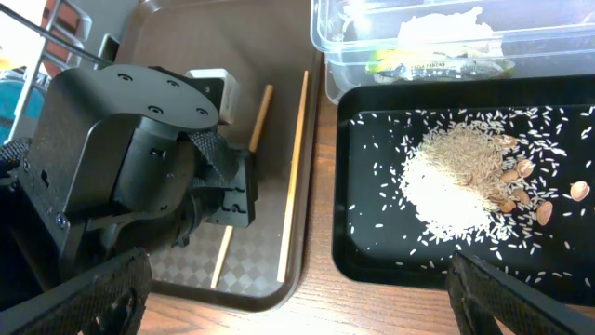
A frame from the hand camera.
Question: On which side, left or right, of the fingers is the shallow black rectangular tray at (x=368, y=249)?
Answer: right

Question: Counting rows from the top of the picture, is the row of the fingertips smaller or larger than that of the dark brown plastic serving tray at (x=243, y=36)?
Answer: The row number is larger for the fingertips.

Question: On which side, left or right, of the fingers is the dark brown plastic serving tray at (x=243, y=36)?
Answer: left

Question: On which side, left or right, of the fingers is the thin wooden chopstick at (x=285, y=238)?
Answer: left

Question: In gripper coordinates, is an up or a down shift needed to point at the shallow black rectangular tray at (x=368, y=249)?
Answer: Move the gripper down.

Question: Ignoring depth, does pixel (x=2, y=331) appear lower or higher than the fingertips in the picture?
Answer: Pixel (x=2, y=331) is lower in the picture.

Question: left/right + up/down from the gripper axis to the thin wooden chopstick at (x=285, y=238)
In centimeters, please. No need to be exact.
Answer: It's 1 cm to the left and 13 cm down.

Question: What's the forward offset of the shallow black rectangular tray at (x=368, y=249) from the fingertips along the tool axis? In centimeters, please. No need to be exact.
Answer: 17 cm along the approach axis.

